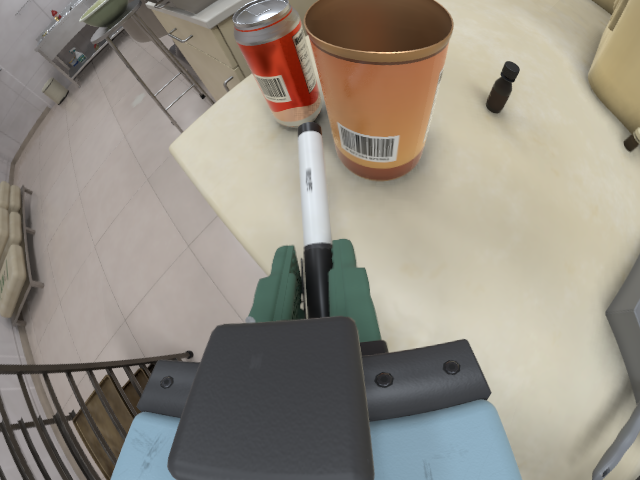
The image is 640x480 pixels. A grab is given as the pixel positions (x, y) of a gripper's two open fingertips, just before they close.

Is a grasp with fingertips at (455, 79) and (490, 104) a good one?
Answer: No

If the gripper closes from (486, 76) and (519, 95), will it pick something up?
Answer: Yes

